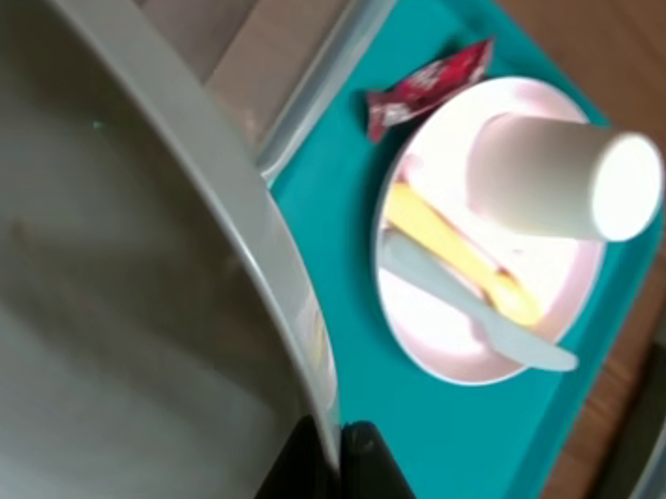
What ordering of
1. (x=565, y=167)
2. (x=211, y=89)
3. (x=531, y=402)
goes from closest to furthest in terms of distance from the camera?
(x=211, y=89), (x=565, y=167), (x=531, y=402)

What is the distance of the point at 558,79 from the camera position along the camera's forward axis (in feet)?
1.231

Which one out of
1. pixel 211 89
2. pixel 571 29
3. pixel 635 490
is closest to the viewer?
pixel 211 89

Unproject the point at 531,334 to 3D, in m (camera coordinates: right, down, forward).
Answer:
(0.128, 0.055, 0.393)

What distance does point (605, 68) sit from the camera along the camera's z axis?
410 mm

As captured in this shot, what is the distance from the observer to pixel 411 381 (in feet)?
1.242

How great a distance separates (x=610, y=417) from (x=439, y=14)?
0.356 metres

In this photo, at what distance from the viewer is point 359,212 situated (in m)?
0.335

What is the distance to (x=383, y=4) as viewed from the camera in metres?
0.208

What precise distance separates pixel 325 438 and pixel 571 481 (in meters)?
0.480

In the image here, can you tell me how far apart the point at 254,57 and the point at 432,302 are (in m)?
0.174

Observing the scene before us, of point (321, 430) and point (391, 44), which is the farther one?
point (391, 44)

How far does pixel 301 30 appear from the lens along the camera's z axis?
29.9cm

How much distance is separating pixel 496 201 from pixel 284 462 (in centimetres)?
30.3

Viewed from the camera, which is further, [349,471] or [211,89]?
[211,89]

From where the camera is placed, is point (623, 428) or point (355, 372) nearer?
point (355, 372)

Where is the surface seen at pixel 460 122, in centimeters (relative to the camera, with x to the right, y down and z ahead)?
(7.2, -7.2, 34.5)

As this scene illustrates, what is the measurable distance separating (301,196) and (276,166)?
0.375 ft

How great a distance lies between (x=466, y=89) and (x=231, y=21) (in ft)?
0.433

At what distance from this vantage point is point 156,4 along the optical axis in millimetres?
264

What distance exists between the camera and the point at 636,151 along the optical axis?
0.996 feet

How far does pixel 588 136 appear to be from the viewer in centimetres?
31.0

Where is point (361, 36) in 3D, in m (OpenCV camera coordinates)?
(0.010, -0.073, 0.207)
